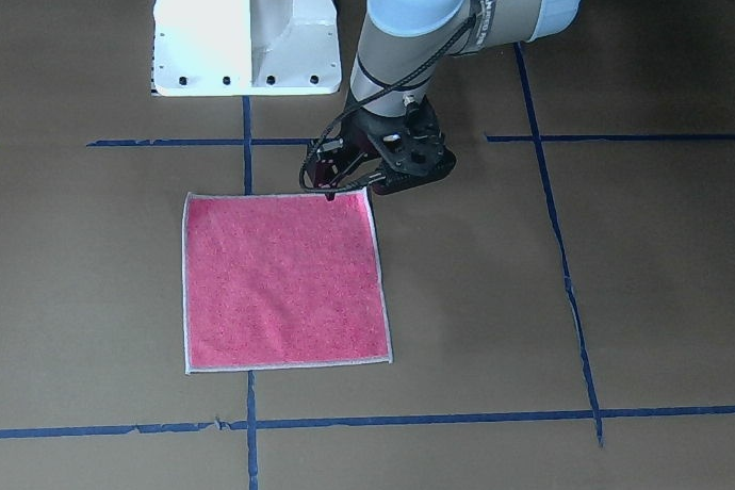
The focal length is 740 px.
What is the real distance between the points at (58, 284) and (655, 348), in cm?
73.0
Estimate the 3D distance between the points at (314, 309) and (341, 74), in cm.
36.9
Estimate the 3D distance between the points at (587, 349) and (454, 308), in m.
0.167
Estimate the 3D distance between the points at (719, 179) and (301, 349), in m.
0.634
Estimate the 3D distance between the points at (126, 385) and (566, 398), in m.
0.515
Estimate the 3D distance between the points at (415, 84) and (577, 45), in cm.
55.6
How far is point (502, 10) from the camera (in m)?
0.633
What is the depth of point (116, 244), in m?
0.925
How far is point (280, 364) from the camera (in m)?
0.863
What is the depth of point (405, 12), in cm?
60.3
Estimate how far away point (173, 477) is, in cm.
80.9
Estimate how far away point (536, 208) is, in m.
0.974
